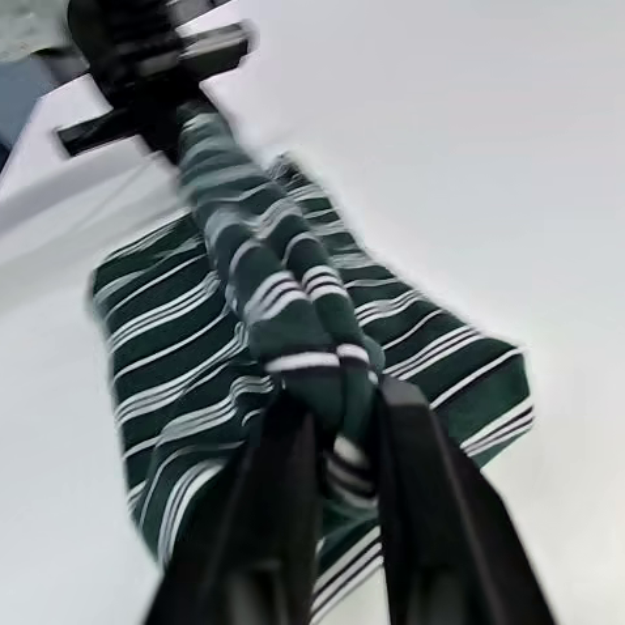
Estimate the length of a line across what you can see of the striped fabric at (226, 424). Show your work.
Actual size ≈ 14.9 cm
Opposite edges: (140, 529), (367, 255)
Size in the image = sqrt((367 - 140)^2 + (529 - 255)^2) = 356 px
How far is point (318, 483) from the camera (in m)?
0.075
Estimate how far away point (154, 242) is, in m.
0.252
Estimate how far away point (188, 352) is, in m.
0.189
